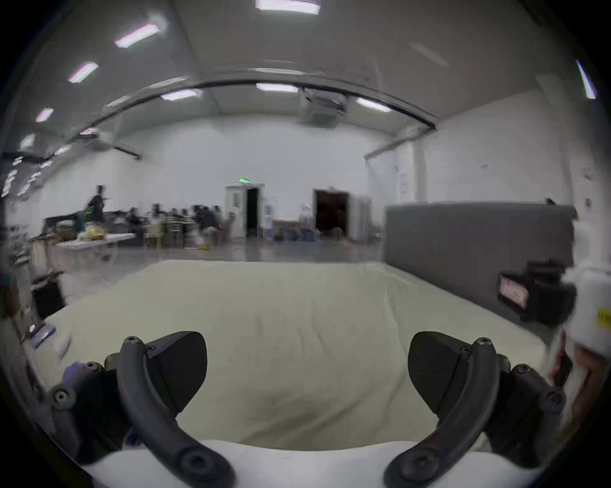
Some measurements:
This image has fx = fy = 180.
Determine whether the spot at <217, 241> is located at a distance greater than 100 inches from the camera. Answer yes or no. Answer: Yes.
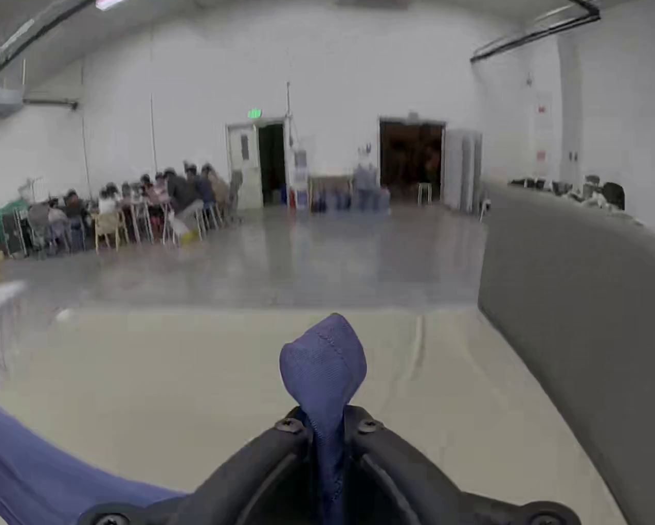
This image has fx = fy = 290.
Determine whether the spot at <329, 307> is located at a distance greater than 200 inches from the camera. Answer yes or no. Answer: No.
